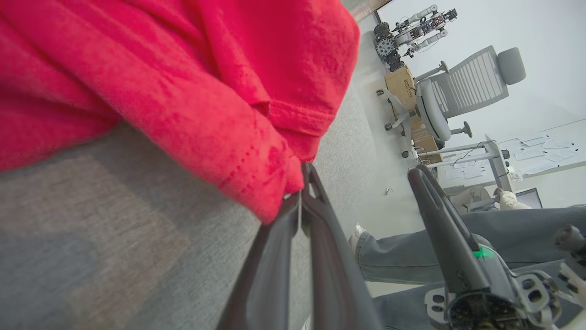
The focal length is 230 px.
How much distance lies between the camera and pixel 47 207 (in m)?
0.064

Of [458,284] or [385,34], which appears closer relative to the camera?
[458,284]

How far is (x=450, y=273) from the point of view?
134mm

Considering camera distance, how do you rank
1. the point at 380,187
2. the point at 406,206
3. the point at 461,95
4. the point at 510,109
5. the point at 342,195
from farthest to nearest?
the point at 510,109 > the point at 461,95 > the point at 406,206 > the point at 380,187 > the point at 342,195

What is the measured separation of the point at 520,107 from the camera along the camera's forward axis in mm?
2646

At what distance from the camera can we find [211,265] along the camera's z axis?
10.5cm

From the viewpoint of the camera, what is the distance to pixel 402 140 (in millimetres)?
2380

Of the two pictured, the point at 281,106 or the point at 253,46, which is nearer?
the point at 253,46

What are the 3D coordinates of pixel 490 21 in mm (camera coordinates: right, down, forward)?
(2519, -1742, 2710)

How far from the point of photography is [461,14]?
2838mm

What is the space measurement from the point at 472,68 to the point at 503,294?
248.0 cm

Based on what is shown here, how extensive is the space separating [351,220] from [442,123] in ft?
6.728

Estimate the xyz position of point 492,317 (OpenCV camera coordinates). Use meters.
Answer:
(0.116, 0.092, 0.122)

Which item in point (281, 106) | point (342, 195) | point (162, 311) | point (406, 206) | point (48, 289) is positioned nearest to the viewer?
point (48, 289)

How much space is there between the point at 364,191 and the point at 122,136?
0.979ft

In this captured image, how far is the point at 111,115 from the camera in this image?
7.7cm

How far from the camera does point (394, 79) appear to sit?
2.585 meters

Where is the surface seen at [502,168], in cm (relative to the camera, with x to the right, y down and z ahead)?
(198.4, 9.5, 204.6)

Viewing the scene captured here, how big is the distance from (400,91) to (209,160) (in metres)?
2.763

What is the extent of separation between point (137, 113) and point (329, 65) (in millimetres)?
98

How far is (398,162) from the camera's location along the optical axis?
2016 millimetres

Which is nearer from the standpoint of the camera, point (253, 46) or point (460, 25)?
point (253, 46)

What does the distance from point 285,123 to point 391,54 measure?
3343mm
